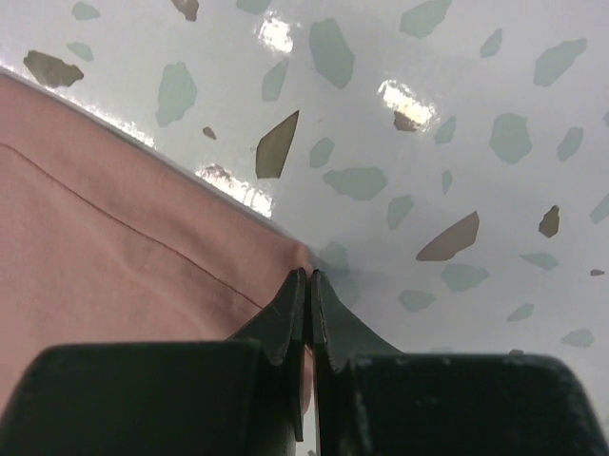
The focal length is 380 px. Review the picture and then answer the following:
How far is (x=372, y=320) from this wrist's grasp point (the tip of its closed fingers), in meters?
0.035

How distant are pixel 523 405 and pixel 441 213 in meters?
0.114

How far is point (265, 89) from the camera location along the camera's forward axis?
12.4 cm

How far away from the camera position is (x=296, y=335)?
0.282 feet

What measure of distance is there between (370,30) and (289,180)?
55mm

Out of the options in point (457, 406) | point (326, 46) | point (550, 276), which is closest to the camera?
point (457, 406)

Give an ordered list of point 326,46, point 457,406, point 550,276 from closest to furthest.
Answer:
1. point 457,406
2. point 326,46
3. point 550,276

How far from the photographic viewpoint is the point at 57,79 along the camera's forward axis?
12.5 cm

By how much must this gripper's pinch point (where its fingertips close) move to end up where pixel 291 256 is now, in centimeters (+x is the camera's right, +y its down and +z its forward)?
(-0.7, -0.9, -0.2)

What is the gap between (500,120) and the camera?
4.88 inches

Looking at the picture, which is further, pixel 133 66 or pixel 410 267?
pixel 410 267

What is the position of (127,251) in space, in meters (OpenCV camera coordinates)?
(-0.075, 0.007, 0.151)

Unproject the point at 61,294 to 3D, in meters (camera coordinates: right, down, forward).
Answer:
(-0.110, 0.026, 0.162)

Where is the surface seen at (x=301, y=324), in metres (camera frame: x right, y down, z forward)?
(-0.003, 0.022, 0.091)

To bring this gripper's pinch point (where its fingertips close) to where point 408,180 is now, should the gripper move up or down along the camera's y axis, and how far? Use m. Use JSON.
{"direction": "up", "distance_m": 0.037}

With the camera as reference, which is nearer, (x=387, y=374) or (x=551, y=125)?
(x=387, y=374)

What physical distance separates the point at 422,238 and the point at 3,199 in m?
0.163

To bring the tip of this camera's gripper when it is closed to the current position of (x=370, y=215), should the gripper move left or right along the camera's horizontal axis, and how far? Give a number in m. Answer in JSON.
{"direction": "right", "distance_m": 0.023}

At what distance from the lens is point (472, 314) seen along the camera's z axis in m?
0.157

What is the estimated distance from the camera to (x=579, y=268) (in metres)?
0.145

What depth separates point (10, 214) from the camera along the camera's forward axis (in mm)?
146

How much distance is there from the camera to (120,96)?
12.7 cm

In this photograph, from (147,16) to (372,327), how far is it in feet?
0.465

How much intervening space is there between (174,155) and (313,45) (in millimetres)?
61

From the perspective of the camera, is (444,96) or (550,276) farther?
(550,276)

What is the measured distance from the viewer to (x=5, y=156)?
5.37 inches
